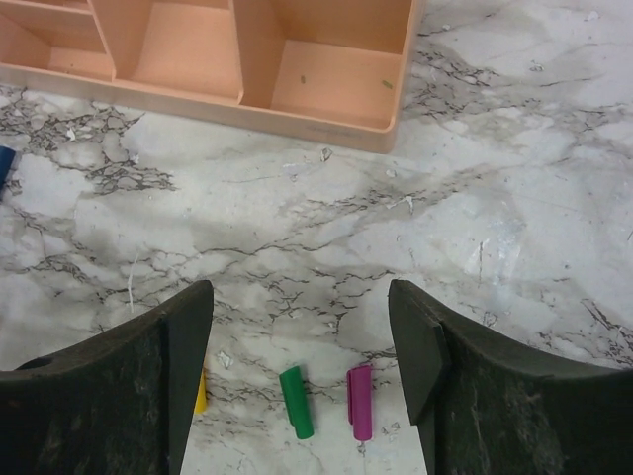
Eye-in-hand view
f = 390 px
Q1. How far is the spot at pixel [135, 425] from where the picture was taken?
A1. 8.3 centimeters

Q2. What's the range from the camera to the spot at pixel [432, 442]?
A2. 9.5 centimeters

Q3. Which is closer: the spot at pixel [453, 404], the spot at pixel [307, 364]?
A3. the spot at pixel [453, 404]

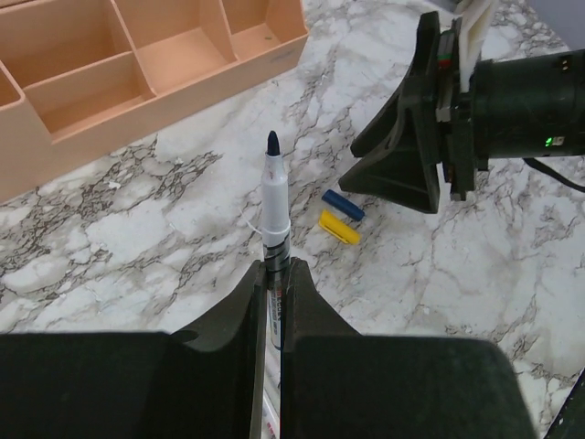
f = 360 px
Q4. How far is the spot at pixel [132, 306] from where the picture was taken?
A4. 26.1 centimeters

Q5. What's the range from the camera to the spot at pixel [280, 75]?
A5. 36.8 centimeters

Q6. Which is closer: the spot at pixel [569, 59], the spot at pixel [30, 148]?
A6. the spot at pixel [569, 59]

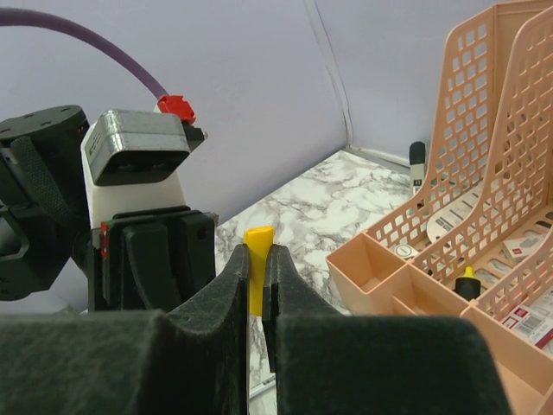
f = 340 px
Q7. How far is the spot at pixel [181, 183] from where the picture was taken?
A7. 72.0 centimeters

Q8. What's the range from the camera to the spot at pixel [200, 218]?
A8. 20.6 centimeters

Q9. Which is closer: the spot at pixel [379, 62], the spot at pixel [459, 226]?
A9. the spot at pixel [459, 226]

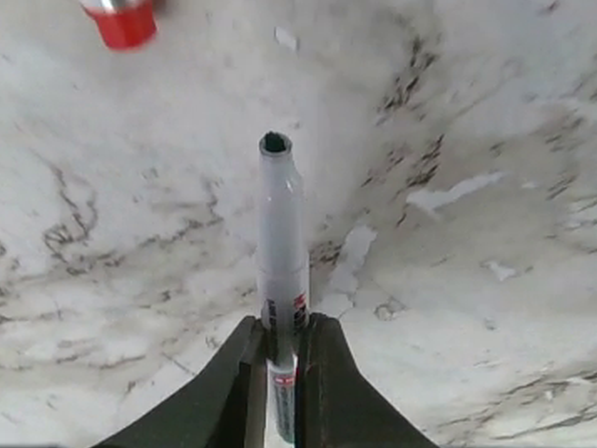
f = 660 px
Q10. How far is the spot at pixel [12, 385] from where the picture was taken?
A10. 21.0 centimeters

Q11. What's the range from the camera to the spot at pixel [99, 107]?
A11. 12.6 centimeters

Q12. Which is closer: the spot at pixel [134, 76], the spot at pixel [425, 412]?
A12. the spot at pixel [134, 76]

